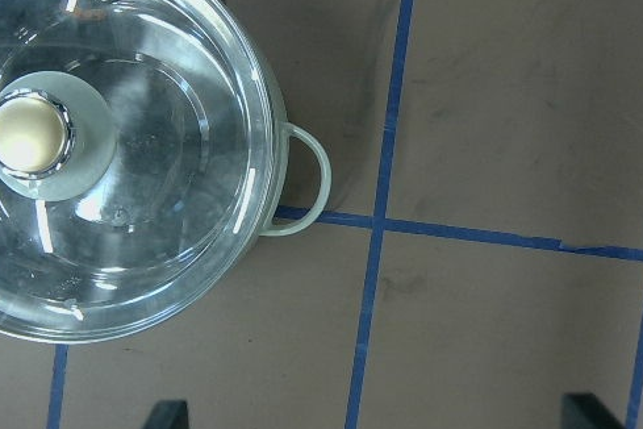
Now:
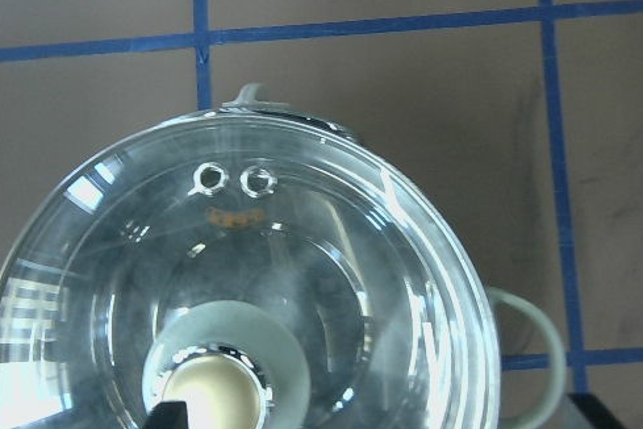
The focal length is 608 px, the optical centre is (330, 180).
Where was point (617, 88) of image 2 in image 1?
[460, 10]
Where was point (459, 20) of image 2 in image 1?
out of view
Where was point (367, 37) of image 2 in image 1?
out of view
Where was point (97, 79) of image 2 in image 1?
out of view
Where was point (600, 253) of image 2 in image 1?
[416, 142]
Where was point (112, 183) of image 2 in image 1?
out of view
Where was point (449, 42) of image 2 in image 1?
out of view
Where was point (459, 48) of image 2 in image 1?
out of view
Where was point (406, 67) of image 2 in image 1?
out of view
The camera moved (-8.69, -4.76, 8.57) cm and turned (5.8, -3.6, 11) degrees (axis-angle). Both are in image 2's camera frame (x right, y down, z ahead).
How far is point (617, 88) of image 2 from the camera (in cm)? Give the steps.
Same point in image 1: (460, 10)
Lens distortion: small
With the camera's turn undone = (460, 10) rotated by (-5.8, 3.6, -11) degrees = (468, 48)
Shift in x = 468 − 617 = -149 px
Pixels from centre = 468 − 330 = 138 px
Depth = (focal length × move right − pixels from centre × move ahead) ÷ shift = (608 × (-8.69) − 138 × 8.57) ÷ (-149) = (-5283.52 − 1182.66) ÷ (-149) = -6466.18 ÷ (-149) = 43.4 cm
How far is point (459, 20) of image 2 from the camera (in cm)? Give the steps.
Same point in image 1: out of view, so can't triangulate
Estimated depth ≈ 43.5 cm
